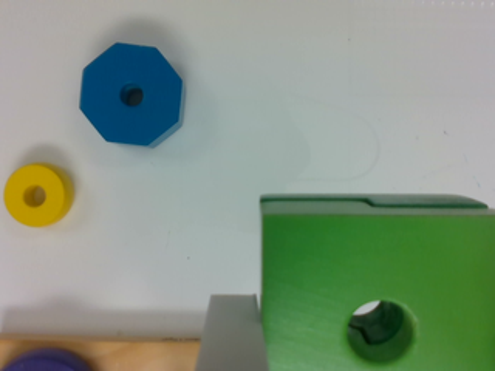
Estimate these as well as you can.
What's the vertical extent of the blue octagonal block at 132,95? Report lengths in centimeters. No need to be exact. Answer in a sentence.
It's 3 cm tall.
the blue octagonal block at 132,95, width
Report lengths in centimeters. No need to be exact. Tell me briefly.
7 cm, roughly.
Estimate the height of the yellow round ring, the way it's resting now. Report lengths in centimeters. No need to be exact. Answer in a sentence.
I'd say 2 cm.
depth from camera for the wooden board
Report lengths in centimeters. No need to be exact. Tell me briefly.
About 35 cm from the camera.
